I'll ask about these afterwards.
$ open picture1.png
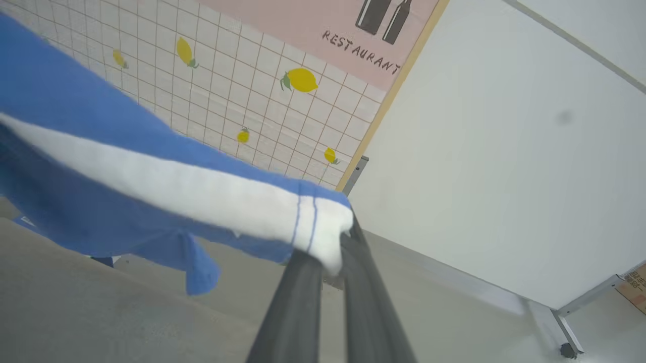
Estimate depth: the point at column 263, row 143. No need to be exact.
It's 658 millimetres away.
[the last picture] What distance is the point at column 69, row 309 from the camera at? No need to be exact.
The point at column 69, row 309 sits about 266 millimetres away.
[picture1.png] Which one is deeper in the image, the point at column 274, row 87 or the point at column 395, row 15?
I think the point at column 274, row 87.
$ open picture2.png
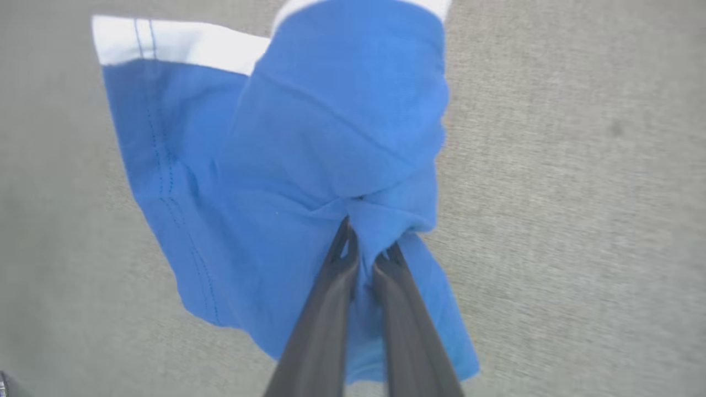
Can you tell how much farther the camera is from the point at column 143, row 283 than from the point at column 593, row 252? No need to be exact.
It's 55 millimetres deeper.
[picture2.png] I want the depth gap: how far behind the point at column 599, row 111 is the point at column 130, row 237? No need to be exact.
The point at column 130, row 237 sits 50 millimetres further back.
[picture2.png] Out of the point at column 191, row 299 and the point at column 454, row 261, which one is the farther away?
The point at column 191, row 299 is farther.
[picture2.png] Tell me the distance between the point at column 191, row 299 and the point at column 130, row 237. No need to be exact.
They're about 73 millimetres apart.
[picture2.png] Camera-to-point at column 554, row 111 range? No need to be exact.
About 149 millimetres.
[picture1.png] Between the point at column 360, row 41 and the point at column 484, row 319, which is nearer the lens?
Looks like the point at column 360, row 41.
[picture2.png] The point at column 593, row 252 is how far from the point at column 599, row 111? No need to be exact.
About 77 millimetres apart.
